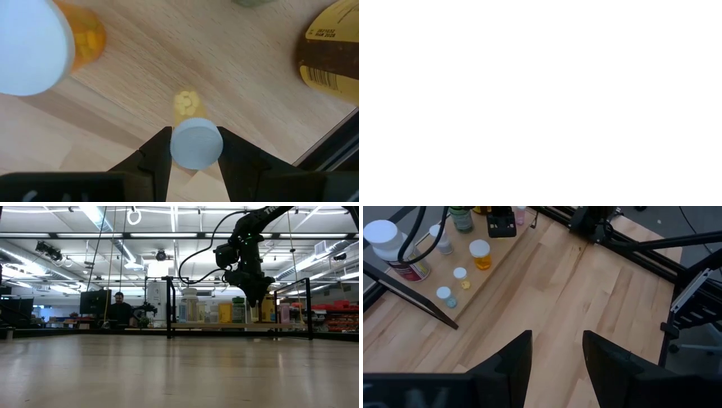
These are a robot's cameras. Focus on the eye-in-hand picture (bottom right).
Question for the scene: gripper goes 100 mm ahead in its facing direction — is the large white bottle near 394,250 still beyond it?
yes
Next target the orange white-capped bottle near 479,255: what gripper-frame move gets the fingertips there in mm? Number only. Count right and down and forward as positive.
[-154, -29, 326]
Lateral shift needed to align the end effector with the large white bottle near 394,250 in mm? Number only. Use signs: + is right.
-287
